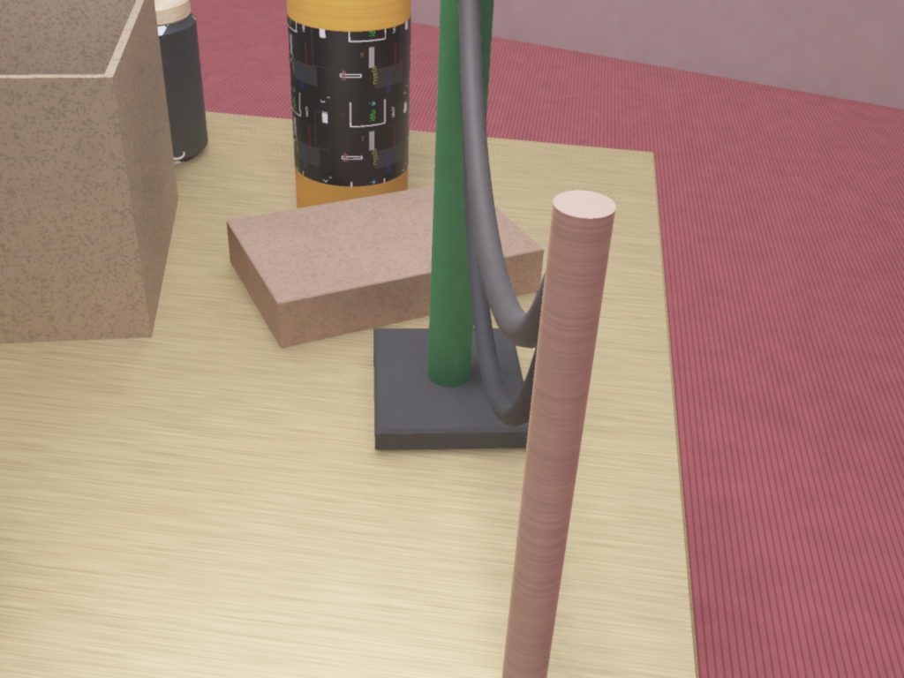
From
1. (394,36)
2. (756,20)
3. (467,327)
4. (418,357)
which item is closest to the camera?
(467,327)

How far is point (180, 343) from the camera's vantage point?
634 mm

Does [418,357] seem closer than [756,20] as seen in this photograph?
Yes

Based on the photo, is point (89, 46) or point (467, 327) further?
point (89, 46)

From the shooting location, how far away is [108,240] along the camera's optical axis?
0.597 m

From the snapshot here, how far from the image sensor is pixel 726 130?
304.4 centimetres

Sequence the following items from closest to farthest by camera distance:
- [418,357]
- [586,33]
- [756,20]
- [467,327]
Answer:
[467,327] → [418,357] → [756,20] → [586,33]

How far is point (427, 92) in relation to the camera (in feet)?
10.528

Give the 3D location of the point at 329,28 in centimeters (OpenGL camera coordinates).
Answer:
(-8.3, 21.0, -67.8)

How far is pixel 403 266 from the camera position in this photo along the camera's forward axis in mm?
658

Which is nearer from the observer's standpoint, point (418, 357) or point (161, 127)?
point (418, 357)

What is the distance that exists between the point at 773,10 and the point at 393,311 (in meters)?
3.025

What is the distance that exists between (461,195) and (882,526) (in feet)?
4.495

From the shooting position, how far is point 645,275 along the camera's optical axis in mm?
730

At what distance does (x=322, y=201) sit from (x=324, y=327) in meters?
0.150

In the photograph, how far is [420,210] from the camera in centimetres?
72.6

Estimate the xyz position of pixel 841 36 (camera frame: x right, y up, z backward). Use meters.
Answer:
(1.256, 0.975, -3.228)

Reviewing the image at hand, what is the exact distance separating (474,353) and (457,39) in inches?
8.13

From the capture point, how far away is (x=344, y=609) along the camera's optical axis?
1.514ft

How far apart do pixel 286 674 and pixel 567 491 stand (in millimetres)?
226

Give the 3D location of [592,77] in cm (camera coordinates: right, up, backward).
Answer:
(47.7, 88.7, -339.4)

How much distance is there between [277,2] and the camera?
13.061 ft

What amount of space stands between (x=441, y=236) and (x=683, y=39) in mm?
3172
